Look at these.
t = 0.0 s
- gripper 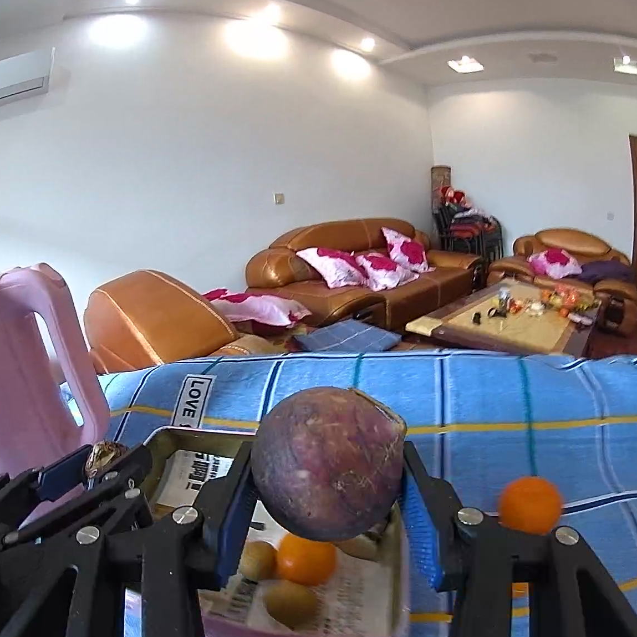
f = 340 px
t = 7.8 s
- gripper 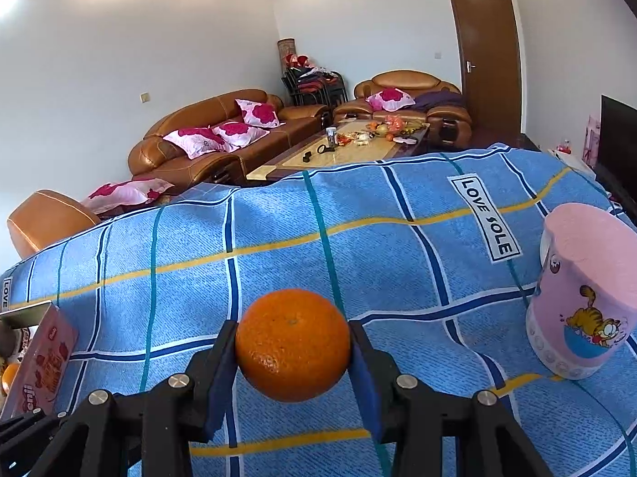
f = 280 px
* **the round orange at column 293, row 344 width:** 44 millimetres
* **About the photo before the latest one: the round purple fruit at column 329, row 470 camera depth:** 91 millimetres
